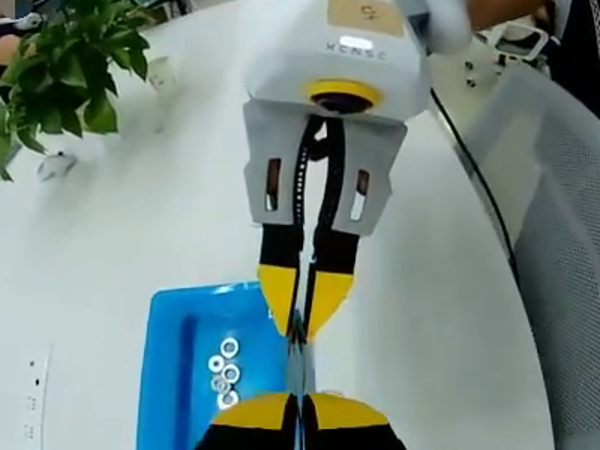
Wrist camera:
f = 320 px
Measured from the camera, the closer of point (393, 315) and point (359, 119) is point (359, 119).
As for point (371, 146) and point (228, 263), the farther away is point (228, 263).
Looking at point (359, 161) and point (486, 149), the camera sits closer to point (359, 161).
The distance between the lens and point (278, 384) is 25.1 centimetres.
